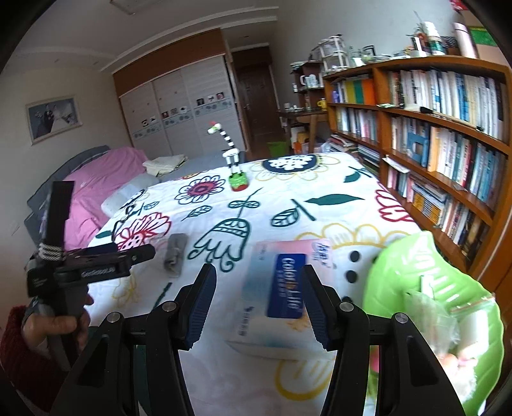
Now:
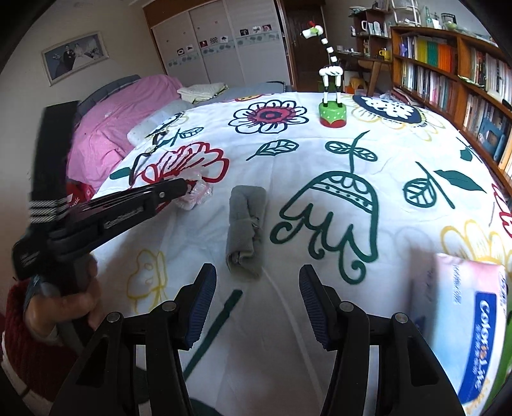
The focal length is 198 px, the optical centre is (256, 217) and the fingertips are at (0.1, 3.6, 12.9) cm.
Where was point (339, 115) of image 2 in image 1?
[241, 181]
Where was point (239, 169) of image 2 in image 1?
[176, 226]
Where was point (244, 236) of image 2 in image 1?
[171, 254]
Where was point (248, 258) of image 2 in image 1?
[173, 264]
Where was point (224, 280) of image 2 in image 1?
[164, 278]
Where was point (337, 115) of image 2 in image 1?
[239, 182]
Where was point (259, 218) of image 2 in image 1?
[181, 248]
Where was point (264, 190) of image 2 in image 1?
[187, 235]
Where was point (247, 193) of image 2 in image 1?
[177, 237]
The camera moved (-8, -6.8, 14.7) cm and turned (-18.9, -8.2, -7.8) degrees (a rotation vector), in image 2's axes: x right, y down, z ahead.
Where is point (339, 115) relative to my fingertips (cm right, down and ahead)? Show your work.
Match in image 1: (241, 181)
Lens distortion: too large to triangulate
Depth by eye ≈ 25.1 cm
Right of the camera ≈ 12.6 cm
Down from the camera ≈ -15.5 cm
From the fingertips = (right, down, depth) - fingertips = (12.6, -15.5, 25.1) - (0.1, 3.6, 12.9) = (12.5, -19.1, 12.2) cm
Would closing now pinch that exact spot? no
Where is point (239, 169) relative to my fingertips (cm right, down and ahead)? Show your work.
Match in image 1: (176, 226)
Lens distortion: too large to triangulate
Depth by eye ≈ 23.9 cm
Right of the camera = (x - centre x) · depth / focal length = (239 - 256) · 23.9 / 198 = -2.1 cm
Down from the camera = (y - centre y) · depth / focal length = (169 - 217) · 23.9 / 198 = -5.8 cm
From the fingertips = (right, down, depth) - fingertips = (-2.1, -5.8, 23.9) - (0.1, 3.6, 12.9) = (-2.2, -9.4, 11.0) cm
Would closing now pinch that exact spot? no
